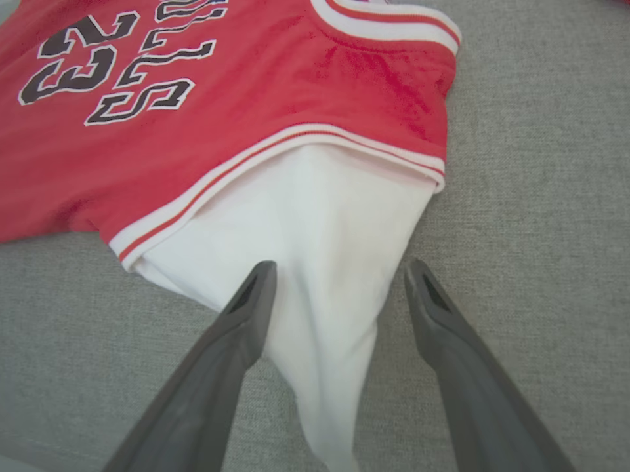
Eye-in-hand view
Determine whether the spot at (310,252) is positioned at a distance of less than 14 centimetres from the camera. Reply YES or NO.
YES

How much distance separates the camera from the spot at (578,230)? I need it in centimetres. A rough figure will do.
11 centimetres

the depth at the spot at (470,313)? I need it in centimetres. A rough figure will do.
11 centimetres

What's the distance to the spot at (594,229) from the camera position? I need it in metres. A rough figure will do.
0.11 metres

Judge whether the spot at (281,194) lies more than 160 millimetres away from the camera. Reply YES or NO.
NO

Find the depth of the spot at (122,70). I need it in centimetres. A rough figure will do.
21 centimetres

